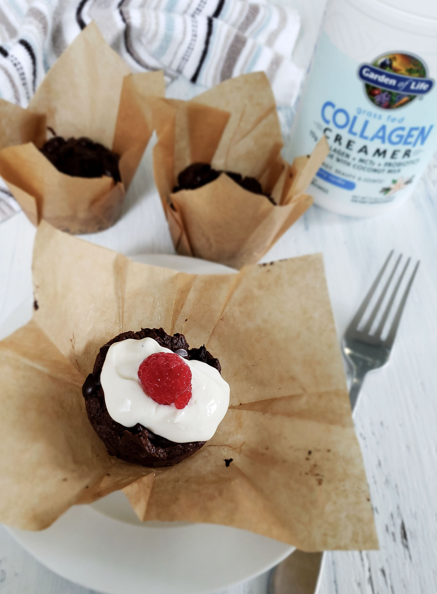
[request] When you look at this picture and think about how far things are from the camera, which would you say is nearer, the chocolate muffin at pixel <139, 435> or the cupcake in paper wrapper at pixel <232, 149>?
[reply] chocolate muffin
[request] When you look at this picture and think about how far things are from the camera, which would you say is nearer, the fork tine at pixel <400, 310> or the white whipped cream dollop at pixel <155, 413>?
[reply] white whipped cream dollop
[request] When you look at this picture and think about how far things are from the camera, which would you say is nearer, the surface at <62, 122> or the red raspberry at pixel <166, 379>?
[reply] red raspberry at pixel <166, 379>
